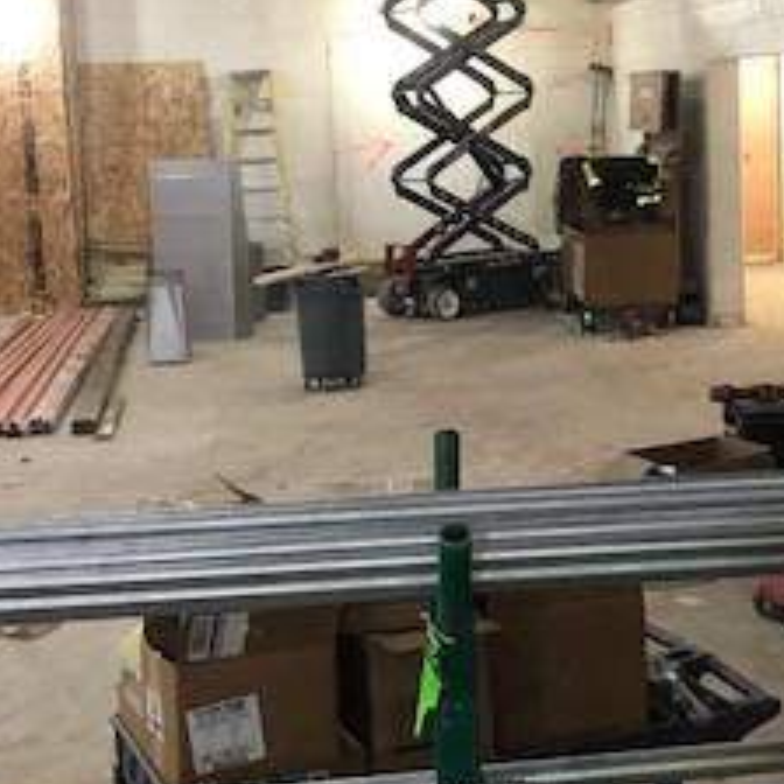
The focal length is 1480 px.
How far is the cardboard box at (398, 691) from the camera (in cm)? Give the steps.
Edges: (393, 608), (392, 773)
Actual size ≈ 29.4 cm
Size in the image = sqrt((393 - 392)^2 + (773 - 608)^2) = 165 px
Distance from the camera = focal length * actual size / size in the image = 1480 * 29.4 / 165 = 263.7 cm
